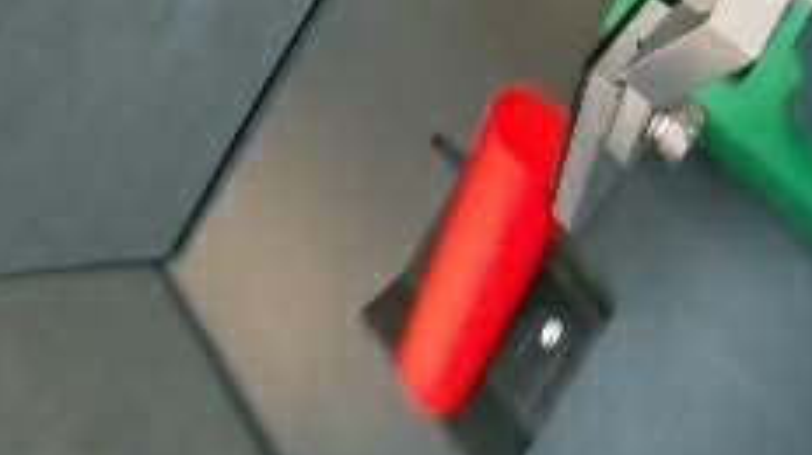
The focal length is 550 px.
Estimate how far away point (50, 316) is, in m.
0.43
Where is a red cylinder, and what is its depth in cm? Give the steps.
Pixel: (502, 225)
Edges: (443, 237), (534, 273)
Apparent size = √((534 - 443)² + (273 - 237)²) = 98 px
True size ≈ 4.8 cm
Distance from the camera = focal length · true size / apparent size = 550 · 4.8 / 98 = 26.9 cm
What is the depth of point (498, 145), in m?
0.24
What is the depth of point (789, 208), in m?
0.29
